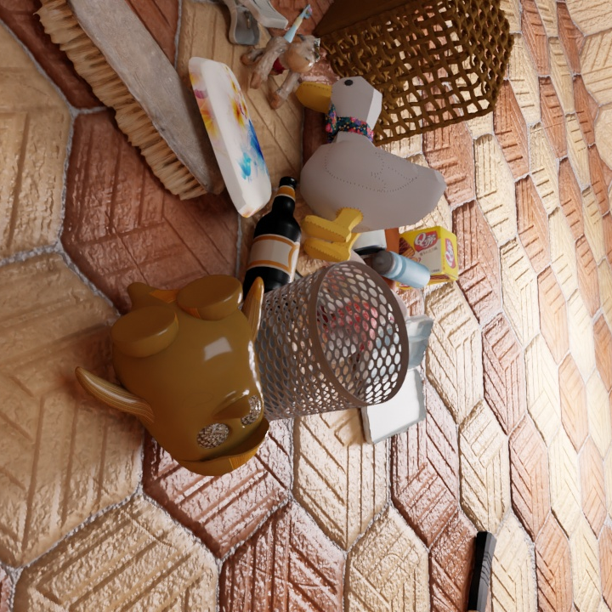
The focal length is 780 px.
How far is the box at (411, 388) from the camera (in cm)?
123.1
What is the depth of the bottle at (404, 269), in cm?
119.7
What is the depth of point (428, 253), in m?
1.26
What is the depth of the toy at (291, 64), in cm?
103.9
